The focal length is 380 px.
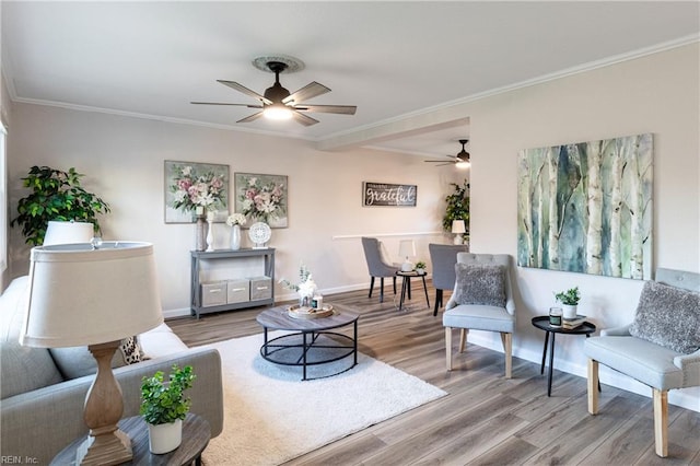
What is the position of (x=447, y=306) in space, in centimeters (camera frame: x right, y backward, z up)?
(92, -360, -69)

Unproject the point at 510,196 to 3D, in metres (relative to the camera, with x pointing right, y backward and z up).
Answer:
(1.58, -3.77, 0.36)

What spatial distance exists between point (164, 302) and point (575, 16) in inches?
206

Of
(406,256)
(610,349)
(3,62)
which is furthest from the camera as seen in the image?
(406,256)

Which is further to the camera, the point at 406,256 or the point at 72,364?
the point at 406,256

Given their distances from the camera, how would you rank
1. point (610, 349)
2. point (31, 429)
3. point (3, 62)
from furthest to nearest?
point (3, 62), point (610, 349), point (31, 429)

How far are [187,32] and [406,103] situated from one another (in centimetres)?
241

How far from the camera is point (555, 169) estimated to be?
3404mm

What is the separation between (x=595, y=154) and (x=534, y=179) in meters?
0.52

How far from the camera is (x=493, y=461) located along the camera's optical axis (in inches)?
85.1

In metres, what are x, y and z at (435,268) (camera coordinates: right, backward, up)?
(1.16, -5.19, -0.48)

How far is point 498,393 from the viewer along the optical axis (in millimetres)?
2988

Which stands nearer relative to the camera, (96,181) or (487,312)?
(487,312)

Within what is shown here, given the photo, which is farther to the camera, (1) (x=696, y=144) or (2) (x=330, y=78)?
(2) (x=330, y=78)

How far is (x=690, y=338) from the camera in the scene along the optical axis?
7.79 ft

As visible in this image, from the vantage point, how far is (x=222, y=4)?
7.53ft

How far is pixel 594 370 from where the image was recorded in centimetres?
266

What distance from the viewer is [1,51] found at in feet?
9.45

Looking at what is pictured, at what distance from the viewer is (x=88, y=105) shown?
4.43m

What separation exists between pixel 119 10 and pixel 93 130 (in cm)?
276

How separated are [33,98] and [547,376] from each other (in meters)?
5.86

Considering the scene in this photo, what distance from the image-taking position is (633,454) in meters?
2.23

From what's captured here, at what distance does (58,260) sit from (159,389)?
1.88 feet
